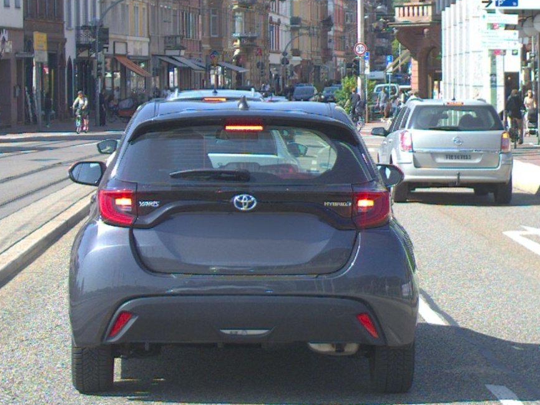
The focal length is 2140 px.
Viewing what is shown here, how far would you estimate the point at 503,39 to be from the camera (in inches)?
1943

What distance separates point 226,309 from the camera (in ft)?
33.9

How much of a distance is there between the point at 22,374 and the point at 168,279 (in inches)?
66.9

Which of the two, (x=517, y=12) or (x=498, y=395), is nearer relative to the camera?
(x=498, y=395)

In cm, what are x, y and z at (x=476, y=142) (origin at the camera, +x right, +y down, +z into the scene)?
(280, -81, 2899)

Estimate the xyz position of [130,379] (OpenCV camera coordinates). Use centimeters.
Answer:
(-72, 90, 1101)

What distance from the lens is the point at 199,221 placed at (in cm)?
1043

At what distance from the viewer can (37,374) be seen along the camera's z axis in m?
11.7

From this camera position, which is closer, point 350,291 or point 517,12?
point 350,291

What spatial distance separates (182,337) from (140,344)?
0.71ft

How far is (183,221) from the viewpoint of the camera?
33.9 feet

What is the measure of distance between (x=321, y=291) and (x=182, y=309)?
2.21 feet

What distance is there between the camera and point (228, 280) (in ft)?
34.1

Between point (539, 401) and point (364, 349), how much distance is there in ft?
2.99

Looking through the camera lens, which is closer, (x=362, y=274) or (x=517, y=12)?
(x=362, y=274)

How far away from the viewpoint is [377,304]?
1034cm

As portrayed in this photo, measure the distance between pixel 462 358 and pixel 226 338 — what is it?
2462 mm

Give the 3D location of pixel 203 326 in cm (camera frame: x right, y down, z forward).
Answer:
(-32, 59, 1028)

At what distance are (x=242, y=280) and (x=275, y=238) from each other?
0.26 meters

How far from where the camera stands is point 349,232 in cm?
1043

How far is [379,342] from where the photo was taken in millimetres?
10341
